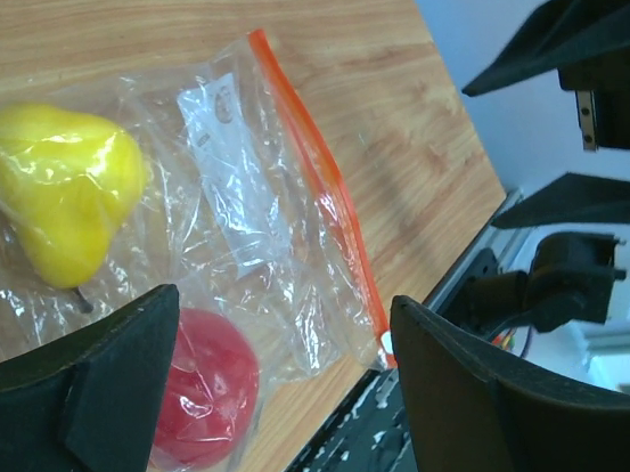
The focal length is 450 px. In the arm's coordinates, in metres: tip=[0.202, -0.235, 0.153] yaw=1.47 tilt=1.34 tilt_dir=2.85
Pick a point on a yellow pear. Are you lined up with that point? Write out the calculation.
Yellow pear: pixel (66, 172)
Where the gripper would land if lowered vertically: (123, 350)
Offset right in the picture ~ -0.060 m
Offset up in the picture ~ 0.061 m
Picture right, in the arm's axes = (cos(yaw), sin(yaw)) = (cos(1.47), sin(1.47)) = (0.101, 0.995)
Picture up, in the arm's axes = (-sin(yaw), cos(yaw)) = (-0.995, 0.101)
Move = offset right * picture right + offset up * picture up = -0.060 * (0.101, 0.995) + 0.061 * (-0.995, 0.101) = (-0.067, -0.054) m
Goal = tip + move = (0.202, -0.235) + (-0.067, -0.054) = (0.135, -0.289) m
Length of the move = sqrt((-0.067)**2 + (-0.054)**2) = 0.086 m
Lined up (within 0.02 m)? 0.086 >= 0.02, so no
